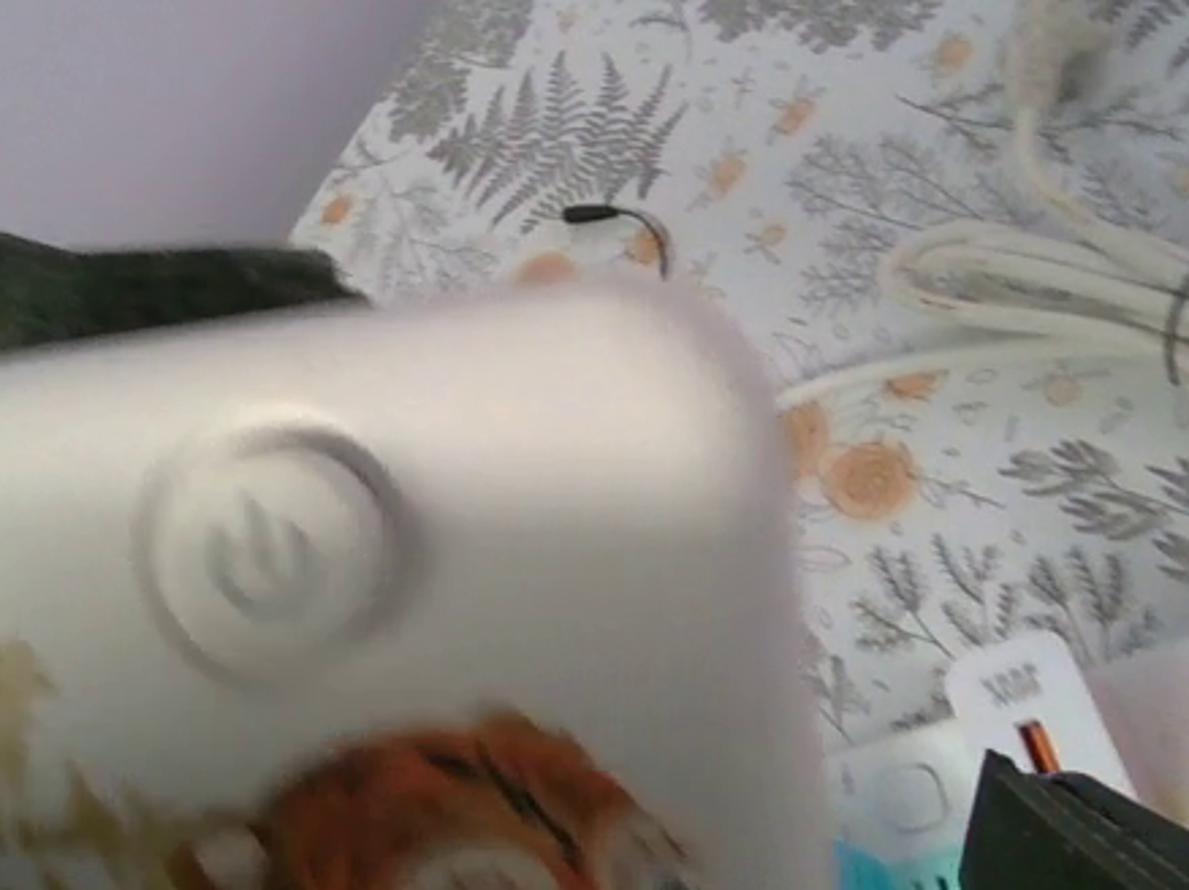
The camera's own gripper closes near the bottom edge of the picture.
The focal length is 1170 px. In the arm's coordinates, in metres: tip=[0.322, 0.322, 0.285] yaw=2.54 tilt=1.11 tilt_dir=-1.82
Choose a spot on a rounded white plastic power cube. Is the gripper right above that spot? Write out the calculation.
Rounded white plastic power cube: at (329, 671)
Spot straight below the gripper: (500, 847)
Error right in the picture: about 0.016 m, after correcting for the viewing angle (in raw pixels, the point is left of the landing spot)
Error up in the picture: about 0.000 m
Picture right, in the arm's axes = (cos(yaw), sin(yaw)) = (cos(2.54), sin(2.54)) = (-0.824, 0.566)
Picture up, in the arm's axes = (-sin(yaw), cos(yaw)) = (-0.566, -0.824)
Move = error right * picture right + error up * picture up = 0.016 * (-0.824, 0.566) + 0.000 * (-0.566, -0.824) = (-0.013, 0.009) m
Goal = tip + move = (0.322, 0.322) + (-0.013, 0.009) = (0.309, 0.331) m
Length of the move = sqrt((-0.013)^2 + 0.009^2) = 0.016 m
Lined up (within 0.02 m)? 0.016 < 0.02, so yes
